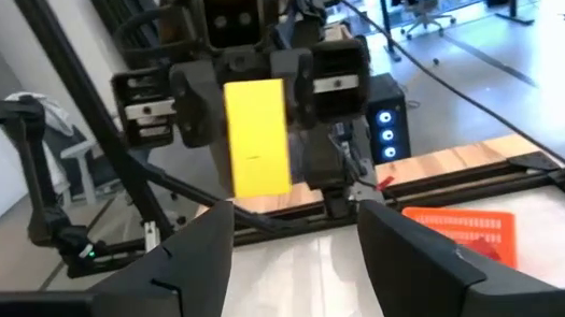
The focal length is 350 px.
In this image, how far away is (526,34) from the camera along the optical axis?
3.72 metres

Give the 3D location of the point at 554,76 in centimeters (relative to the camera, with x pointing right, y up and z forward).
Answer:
(212.9, 64.0, 277.9)

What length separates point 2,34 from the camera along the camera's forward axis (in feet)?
10.87

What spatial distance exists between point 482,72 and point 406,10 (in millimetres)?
1762

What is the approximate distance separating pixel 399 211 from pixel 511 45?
12.586 feet

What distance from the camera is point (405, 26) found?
4671 mm

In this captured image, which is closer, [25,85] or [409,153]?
[409,153]

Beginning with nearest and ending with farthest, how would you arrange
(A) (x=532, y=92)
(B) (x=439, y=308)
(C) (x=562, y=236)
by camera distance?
1. (B) (x=439, y=308)
2. (C) (x=562, y=236)
3. (A) (x=532, y=92)

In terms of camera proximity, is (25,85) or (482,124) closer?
(482,124)

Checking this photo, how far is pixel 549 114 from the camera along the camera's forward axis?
234.7 centimetres

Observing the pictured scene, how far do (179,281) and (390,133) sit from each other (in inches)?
86.60

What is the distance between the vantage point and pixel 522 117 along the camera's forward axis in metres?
2.41

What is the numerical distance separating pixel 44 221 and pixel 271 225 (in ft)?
1.61

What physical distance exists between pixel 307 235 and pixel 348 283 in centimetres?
14.6

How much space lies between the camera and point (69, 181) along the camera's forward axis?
7.068 ft

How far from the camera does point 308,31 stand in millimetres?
512

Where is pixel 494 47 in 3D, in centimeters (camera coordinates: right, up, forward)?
(222.6, 116.5, 371.9)

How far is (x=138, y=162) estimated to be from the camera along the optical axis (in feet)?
2.08

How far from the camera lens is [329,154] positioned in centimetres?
59.7

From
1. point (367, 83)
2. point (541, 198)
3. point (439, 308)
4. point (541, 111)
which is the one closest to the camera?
point (439, 308)

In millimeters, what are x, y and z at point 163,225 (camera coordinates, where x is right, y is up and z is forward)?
(-246, -137, 707)

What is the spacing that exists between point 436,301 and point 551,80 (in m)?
3.42

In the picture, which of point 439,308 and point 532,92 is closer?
point 439,308
